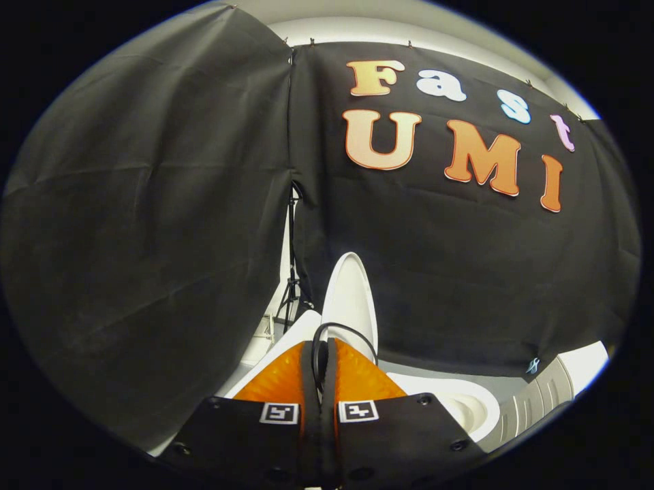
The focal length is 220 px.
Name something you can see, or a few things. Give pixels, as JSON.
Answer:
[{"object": "white plastic toilet lid", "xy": [349, 299]}]

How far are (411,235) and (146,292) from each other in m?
1.137

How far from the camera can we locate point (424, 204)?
3.127 feet

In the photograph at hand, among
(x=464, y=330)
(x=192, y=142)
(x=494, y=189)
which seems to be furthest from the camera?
(x=464, y=330)

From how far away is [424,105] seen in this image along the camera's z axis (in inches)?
30.04

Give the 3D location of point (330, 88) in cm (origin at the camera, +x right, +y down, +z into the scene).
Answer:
(2.8, -100.7, 91.8)

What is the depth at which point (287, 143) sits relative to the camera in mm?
1077

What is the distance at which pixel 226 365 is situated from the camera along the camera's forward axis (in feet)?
2.949

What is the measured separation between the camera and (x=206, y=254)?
0.735m

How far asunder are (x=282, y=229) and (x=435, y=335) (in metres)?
1.185

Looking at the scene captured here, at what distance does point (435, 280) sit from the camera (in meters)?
1.035

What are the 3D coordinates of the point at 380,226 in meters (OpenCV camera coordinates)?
(0.273, -0.106, 1.096)

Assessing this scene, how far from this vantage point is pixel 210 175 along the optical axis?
0.671m

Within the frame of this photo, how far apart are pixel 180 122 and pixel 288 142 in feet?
2.293

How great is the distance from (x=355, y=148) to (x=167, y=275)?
1.040 meters

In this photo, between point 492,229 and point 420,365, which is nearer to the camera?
point 492,229

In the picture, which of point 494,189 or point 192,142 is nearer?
point 192,142

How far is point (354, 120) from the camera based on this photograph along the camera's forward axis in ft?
3.098
